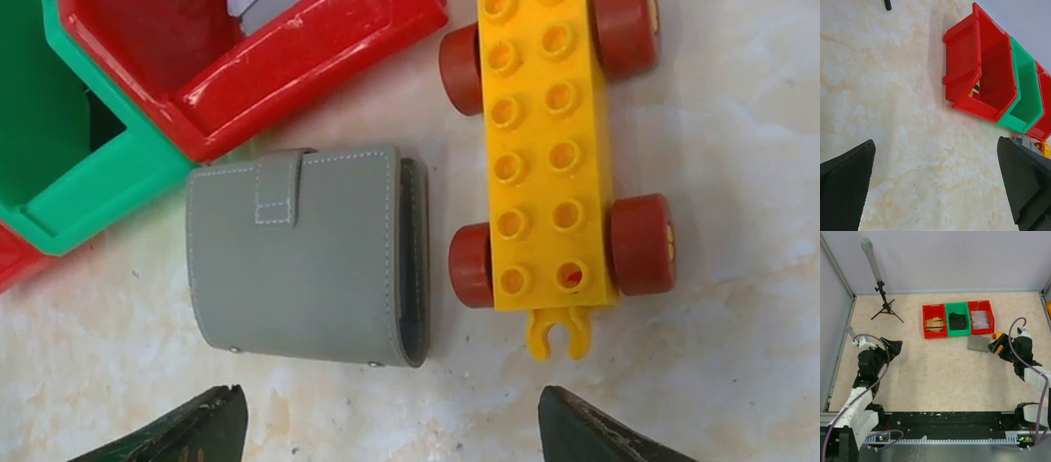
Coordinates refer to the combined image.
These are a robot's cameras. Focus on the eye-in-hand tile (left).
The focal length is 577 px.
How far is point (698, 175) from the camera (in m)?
0.16
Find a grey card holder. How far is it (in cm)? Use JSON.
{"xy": [305, 255], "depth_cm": 20.8}
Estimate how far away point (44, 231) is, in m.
0.28
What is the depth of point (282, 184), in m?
0.21
